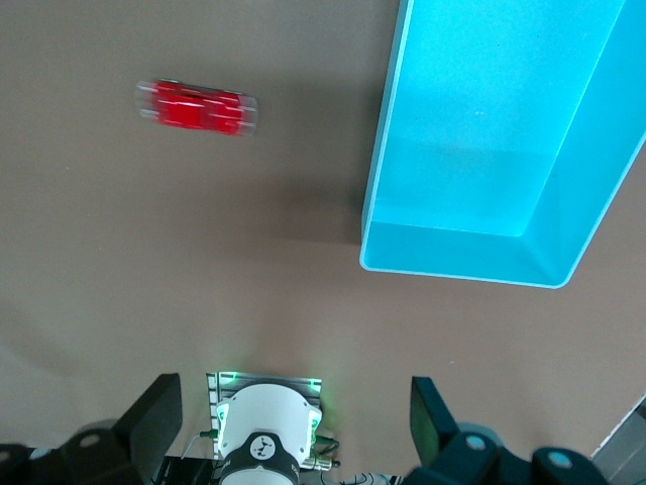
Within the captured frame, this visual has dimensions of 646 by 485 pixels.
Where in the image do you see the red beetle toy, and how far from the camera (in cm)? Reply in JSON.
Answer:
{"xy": [197, 107], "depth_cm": 41.6}

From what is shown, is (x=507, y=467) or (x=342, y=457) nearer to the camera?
(x=507, y=467)

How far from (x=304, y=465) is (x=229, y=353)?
0.839 feet

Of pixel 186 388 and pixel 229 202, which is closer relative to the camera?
pixel 229 202

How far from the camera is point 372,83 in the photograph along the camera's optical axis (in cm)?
42.4

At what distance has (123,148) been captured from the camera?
0.46 m

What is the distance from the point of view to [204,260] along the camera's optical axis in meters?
0.54

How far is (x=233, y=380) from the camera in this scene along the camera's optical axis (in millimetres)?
668

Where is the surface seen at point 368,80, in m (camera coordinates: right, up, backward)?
(0.047, 0.177, -0.422)

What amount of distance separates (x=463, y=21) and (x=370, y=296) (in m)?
0.36

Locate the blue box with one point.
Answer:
(386, 152)

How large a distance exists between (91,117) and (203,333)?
341 millimetres

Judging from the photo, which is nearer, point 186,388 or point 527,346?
point 527,346

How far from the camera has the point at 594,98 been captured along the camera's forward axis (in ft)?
1.35

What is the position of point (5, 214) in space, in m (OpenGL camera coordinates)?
(-0.419, 0.038, -0.507)

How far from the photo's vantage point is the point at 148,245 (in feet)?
1.74

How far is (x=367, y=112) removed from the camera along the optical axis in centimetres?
43.9

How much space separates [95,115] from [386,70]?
331mm

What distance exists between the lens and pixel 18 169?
1.559 feet
